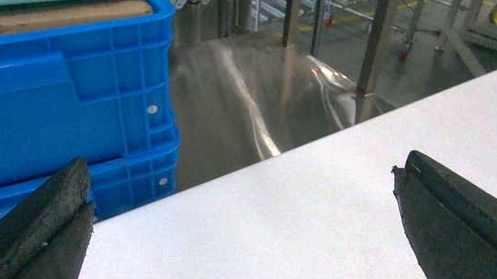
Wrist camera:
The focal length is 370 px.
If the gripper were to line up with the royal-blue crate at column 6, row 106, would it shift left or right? left
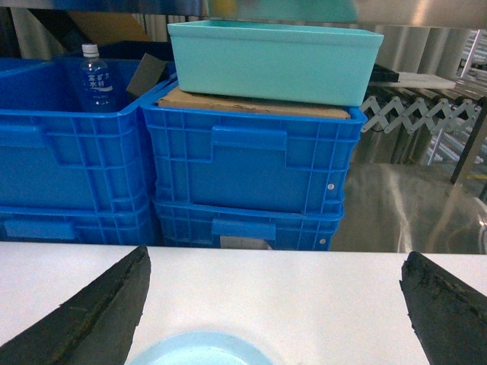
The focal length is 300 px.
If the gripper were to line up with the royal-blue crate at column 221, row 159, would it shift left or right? left
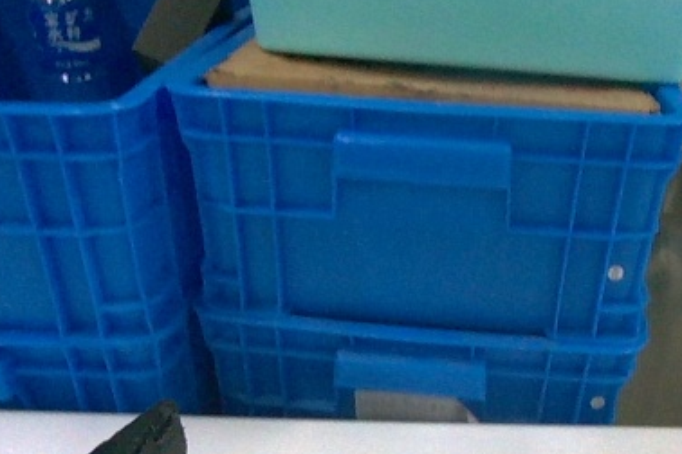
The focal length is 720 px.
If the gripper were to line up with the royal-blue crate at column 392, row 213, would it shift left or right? left
